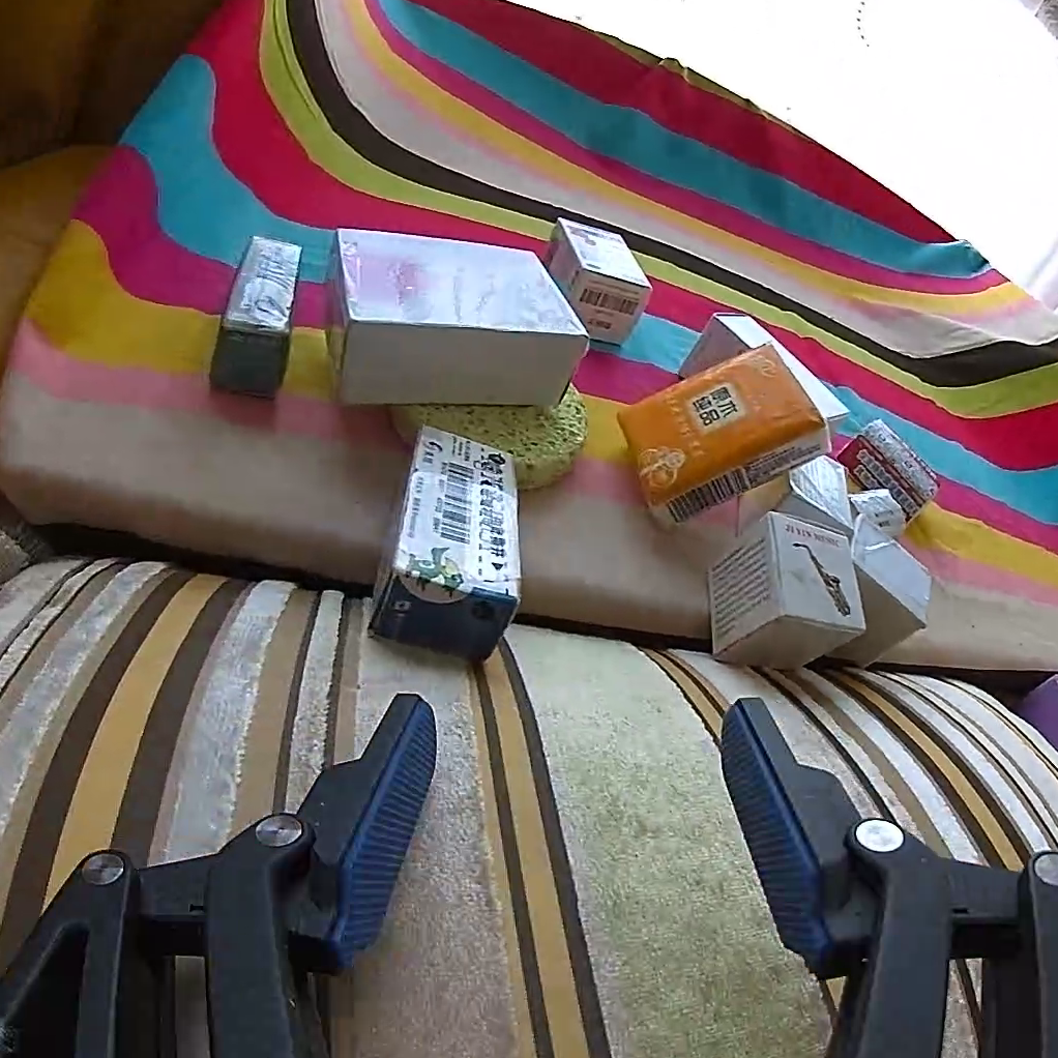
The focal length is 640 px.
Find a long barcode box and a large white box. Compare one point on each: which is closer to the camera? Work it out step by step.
Long barcode box: pixel (450, 575), depth ≈ 14.8 cm
Large white box: pixel (428, 322), depth ≈ 18.9 cm
Comparison: 14.8 < 18.9
Answer: long barcode box
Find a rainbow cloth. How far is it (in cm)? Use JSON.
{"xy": [347, 93], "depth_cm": 35.0}
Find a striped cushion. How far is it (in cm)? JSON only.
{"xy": [577, 986], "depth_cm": 9.2}
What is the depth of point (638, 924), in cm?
10.7
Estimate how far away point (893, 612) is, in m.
0.22
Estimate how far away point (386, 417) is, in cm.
22.4
